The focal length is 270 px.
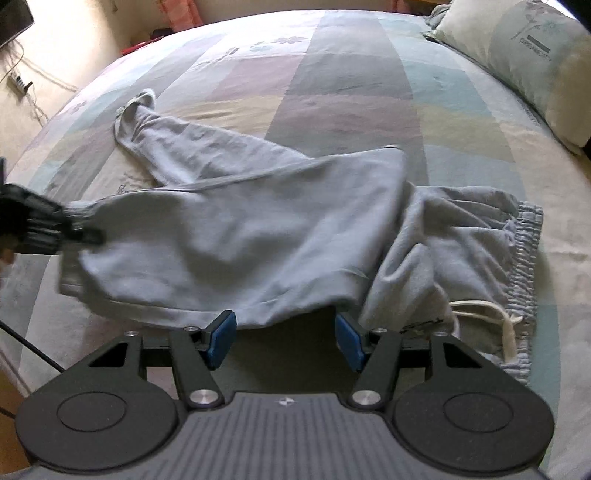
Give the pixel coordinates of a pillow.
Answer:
(532, 63)

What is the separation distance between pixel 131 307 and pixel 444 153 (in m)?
0.420

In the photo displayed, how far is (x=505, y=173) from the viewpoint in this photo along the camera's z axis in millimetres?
301

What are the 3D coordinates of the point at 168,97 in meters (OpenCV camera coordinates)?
(-0.294, -0.375, 0.531)

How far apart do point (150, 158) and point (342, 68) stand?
0.432 m

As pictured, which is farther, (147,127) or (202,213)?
(147,127)

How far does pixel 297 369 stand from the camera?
0.726 ft

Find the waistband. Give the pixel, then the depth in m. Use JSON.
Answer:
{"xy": [525, 259], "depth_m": 0.213}

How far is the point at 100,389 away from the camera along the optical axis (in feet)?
0.162

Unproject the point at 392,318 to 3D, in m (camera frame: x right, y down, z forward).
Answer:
(0.063, 0.040, 0.160)

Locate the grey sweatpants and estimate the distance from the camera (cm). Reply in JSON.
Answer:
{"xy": [259, 229], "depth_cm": 20.1}

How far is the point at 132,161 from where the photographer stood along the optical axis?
424mm

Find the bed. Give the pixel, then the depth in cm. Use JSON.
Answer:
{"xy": [351, 85], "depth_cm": 44.3}

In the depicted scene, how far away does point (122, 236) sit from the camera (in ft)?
0.665

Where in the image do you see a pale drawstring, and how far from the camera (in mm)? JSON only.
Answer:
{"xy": [491, 314], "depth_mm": 192}

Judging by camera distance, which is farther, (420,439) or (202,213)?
(202,213)

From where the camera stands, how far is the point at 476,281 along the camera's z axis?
214 millimetres

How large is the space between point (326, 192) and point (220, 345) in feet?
0.468

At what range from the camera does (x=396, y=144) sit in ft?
1.145

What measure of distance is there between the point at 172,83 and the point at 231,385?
72.4cm

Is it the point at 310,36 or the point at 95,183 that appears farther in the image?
the point at 310,36

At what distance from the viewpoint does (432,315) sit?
16.8cm
